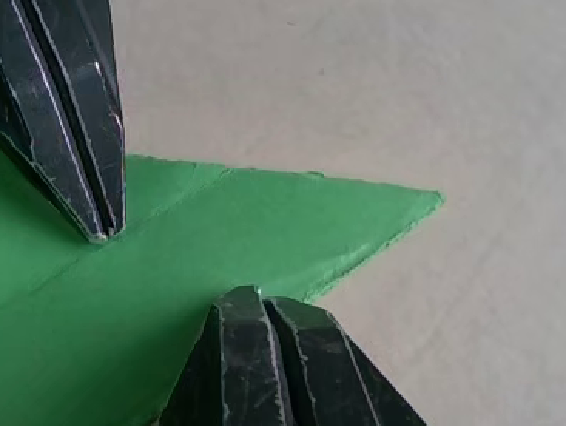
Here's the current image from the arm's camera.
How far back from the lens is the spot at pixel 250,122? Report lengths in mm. 132
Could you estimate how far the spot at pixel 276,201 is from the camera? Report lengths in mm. 120
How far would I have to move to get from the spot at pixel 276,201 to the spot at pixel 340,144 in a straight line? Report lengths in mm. 21
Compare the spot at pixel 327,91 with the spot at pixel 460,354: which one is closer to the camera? spot at pixel 460,354
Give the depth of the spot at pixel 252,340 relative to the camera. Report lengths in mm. 74
